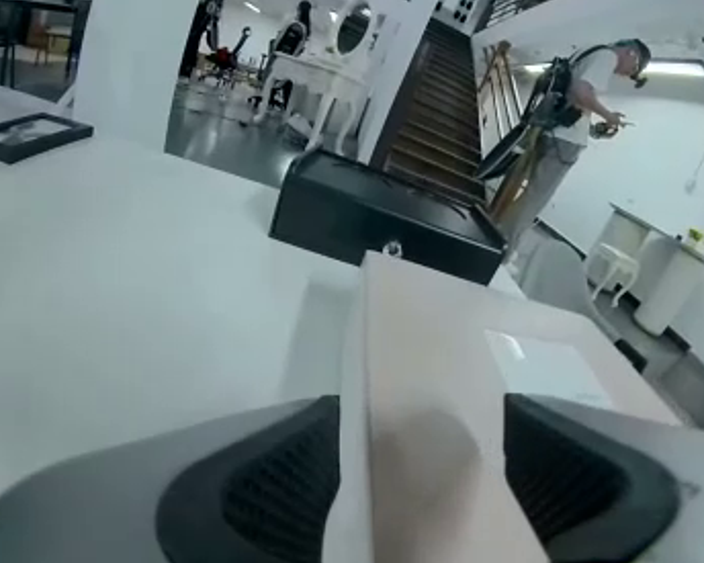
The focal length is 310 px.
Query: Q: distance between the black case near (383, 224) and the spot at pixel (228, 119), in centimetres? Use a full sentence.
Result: Measured in 3D, the distance from the black case near (383, 224) to the spot at pixel (228, 119) is 342.9 centimetres.
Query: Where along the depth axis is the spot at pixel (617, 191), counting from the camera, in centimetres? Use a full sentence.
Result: Relative to the camera, the spot at pixel (617, 191) sits at a depth of 254.5 centimetres.
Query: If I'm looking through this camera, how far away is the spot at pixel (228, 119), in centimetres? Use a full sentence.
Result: The spot at pixel (228, 119) appears at a camera distance of 300.0 centimetres.
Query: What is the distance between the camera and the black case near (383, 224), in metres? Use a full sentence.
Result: The range from the camera to the black case near (383, 224) is 0.303 metres.
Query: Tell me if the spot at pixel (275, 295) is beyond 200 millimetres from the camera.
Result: Yes
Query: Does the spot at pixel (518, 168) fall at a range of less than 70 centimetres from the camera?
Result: No
